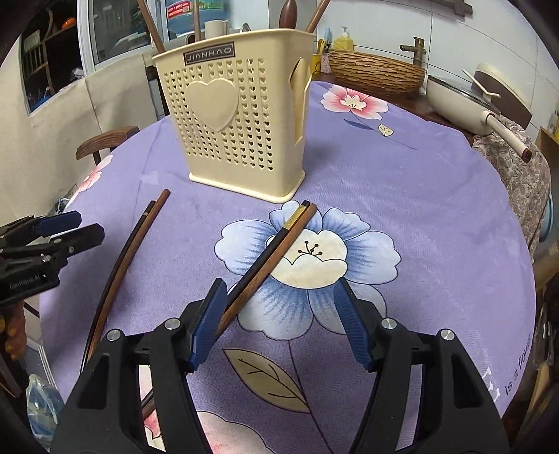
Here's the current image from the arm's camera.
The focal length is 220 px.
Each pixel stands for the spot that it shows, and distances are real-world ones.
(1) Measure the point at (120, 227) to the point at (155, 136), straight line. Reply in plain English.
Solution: Best guess: 259 millimeters.
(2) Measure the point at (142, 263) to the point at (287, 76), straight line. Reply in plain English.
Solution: Best guess: 192 millimeters.
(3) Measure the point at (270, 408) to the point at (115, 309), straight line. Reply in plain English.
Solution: Best guess: 142 millimeters.
